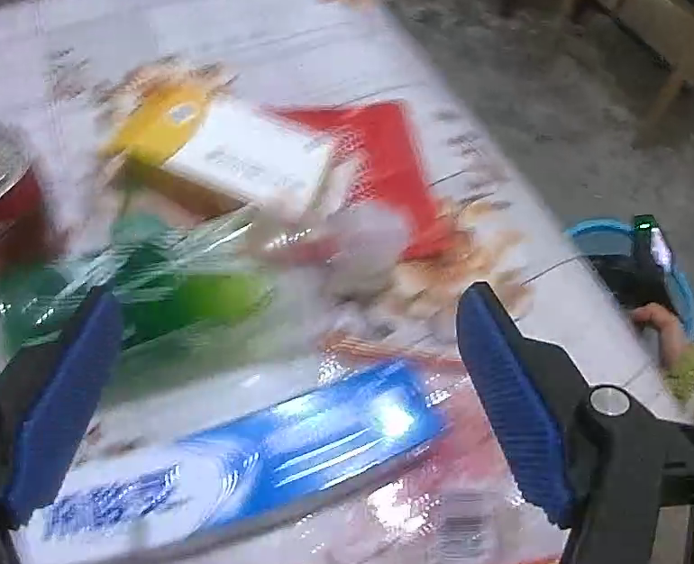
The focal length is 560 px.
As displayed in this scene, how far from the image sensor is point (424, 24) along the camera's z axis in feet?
4.390

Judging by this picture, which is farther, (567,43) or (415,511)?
(567,43)

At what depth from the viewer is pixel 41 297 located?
0.226 metres

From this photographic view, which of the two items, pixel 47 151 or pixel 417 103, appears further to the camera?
pixel 417 103

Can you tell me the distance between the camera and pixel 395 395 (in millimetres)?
263

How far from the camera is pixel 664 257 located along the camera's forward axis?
56.2cm

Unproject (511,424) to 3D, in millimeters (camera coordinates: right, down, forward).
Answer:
(30, 28, 98)

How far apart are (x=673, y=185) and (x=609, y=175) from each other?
7.78 inches

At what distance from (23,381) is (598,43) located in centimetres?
174.9

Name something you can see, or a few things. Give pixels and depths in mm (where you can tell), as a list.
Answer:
- blue toothpaste box (232, 470): 234 mm
- clear wrapper (431, 535)
- basket (591, 234): 775 mm
- green plastic bottle (145, 291): 245 mm

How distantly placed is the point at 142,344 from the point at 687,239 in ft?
3.925

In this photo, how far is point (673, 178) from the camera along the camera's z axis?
1175 mm

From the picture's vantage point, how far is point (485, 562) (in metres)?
0.262

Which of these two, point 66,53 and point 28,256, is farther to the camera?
point 66,53

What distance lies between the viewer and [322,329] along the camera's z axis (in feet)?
1.052

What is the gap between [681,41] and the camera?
132.9 cm

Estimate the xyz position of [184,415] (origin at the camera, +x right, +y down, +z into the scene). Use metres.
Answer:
(-0.083, 0.074, 0.280)

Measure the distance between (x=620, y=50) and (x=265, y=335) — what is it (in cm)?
160.8
